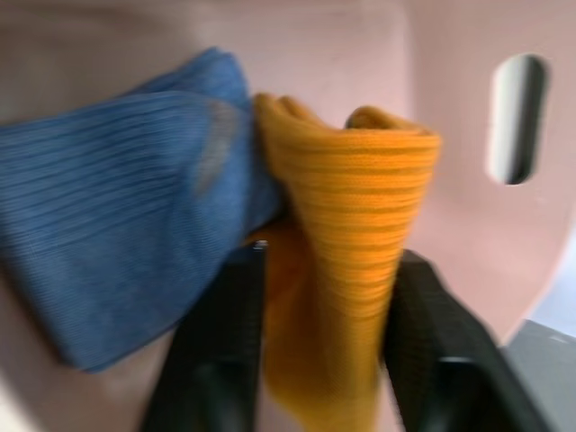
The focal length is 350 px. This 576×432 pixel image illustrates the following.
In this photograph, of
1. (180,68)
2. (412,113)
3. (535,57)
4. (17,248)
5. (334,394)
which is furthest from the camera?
(412,113)

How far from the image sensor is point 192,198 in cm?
11.6

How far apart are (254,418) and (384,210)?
4.3 centimetres

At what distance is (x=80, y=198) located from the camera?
4.06 inches

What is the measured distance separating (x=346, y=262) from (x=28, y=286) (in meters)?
0.10

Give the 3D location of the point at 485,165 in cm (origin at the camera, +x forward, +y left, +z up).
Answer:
(21.0, -11.8, 2.9)

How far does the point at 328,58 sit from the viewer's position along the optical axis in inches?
6.90

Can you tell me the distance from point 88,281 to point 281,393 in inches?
2.69

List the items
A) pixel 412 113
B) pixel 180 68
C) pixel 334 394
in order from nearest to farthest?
1. pixel 334 394
2. pixel 180 68
3. pixel 412 113

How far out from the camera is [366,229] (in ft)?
0.20

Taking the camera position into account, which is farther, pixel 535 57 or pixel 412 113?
pixel 412 113

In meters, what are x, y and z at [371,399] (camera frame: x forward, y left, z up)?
(0.075, -0.018, -0.039)

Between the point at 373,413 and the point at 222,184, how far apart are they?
0.261ft

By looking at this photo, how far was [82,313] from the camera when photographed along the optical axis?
10.9 cm

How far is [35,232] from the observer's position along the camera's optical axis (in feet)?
0.32

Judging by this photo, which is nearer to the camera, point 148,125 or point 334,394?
point 334,394

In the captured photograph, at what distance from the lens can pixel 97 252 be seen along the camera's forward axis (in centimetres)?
10.8

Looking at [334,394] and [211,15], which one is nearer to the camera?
[334,394]

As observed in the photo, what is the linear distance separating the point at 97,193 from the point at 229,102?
53mm

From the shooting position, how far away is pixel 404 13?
0.644 ft

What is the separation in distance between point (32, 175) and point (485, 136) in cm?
21.9

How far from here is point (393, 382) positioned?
0.225 feet

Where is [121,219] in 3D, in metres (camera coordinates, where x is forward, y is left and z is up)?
(0.110, 0.052, -0.002)
